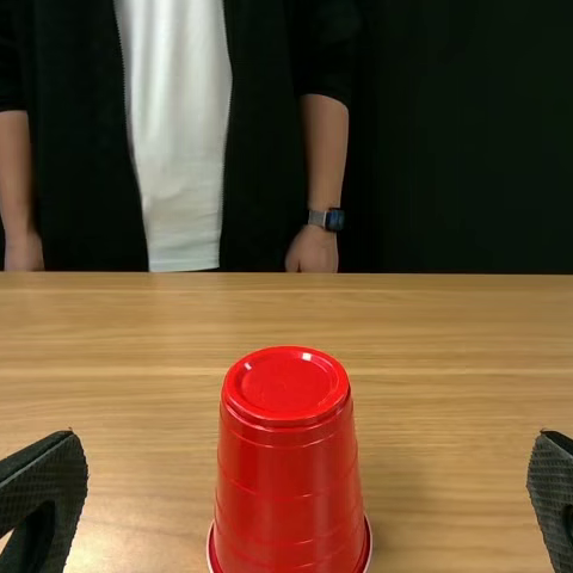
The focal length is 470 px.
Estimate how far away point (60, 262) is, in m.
0.689
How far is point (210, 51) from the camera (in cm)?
57.9
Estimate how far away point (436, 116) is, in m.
0.794
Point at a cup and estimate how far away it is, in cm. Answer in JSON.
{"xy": [290, 516], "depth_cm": 21.6}
